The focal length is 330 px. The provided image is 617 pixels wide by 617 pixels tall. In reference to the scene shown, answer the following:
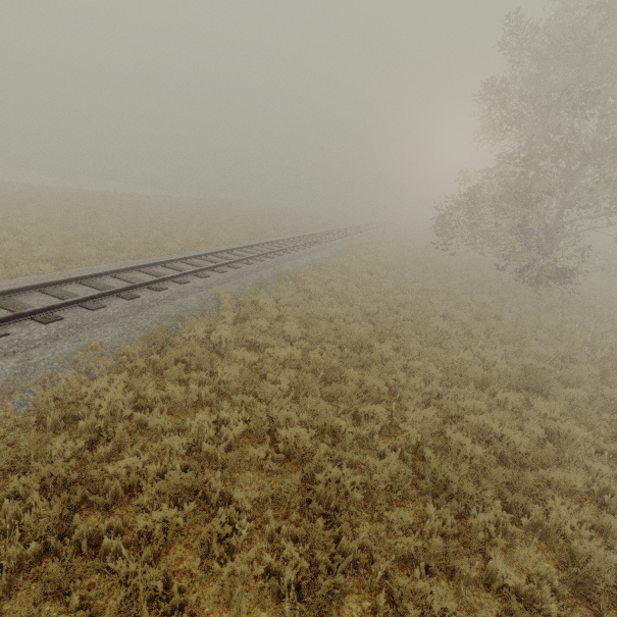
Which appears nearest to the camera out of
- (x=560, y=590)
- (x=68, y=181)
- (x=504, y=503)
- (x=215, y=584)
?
(x=215, y=584)

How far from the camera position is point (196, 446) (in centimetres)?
540

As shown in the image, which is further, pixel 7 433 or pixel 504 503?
pixel 504 503

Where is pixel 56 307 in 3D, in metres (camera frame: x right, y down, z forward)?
(-6.05, -0.03, 7.73)

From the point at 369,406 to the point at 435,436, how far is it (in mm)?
1321

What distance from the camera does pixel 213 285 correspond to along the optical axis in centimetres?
1181

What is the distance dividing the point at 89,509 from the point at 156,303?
19.8 feet

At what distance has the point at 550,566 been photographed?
467cm

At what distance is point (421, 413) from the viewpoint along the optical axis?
6770mm

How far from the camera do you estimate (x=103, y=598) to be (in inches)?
138

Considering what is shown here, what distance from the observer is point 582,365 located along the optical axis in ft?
32.9

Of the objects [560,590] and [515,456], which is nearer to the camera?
[560,590]

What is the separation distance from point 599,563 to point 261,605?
13.6ft

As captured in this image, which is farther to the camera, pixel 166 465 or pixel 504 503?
pixel 504 503

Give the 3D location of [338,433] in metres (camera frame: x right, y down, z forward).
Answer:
(0.55, 2.36, 6.22)

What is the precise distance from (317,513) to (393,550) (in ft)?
3.46

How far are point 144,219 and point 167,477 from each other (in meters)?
22.6

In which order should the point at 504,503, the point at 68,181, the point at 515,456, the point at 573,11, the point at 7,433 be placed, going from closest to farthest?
the point at 7,433
the point at 504,503
the point at 515,456
the point at 573,11
the point at 68,181

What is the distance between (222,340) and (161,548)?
475cm

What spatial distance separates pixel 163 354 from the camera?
296 inches

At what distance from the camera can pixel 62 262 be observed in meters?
12.7

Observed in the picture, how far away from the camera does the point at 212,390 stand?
6.73m

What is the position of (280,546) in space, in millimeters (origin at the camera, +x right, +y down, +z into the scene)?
(-344, 2930, 4090)
